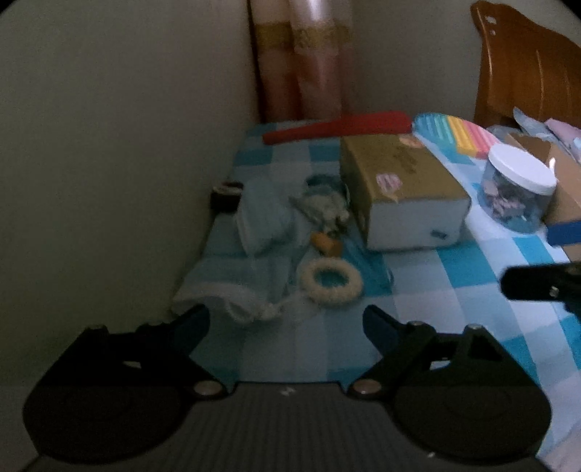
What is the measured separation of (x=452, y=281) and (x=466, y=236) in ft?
0.22

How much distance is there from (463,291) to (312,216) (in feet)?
0.51

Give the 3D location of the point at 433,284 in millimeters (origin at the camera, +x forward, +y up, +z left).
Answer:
(197, -34, -119)

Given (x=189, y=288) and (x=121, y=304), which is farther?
(x=189, y=288)

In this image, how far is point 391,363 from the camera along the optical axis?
66 millimetres

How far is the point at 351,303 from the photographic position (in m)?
0.19

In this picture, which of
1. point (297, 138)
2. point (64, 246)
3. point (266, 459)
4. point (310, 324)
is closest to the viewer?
point (266, 459)

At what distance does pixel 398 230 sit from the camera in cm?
20.8

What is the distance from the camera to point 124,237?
136 mm

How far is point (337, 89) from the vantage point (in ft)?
1.67

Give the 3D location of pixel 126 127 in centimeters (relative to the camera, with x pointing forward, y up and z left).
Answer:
(13.1, 6.9, 9.7)

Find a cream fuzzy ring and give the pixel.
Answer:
[330, 281]

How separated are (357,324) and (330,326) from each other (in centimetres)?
1.9

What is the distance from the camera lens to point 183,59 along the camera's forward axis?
192 millimetres

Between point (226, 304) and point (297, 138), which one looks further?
point (297, 138)

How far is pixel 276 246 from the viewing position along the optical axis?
0.24 m

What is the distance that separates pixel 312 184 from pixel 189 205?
0.14 m

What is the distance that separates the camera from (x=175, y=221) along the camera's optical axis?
205 millimetres
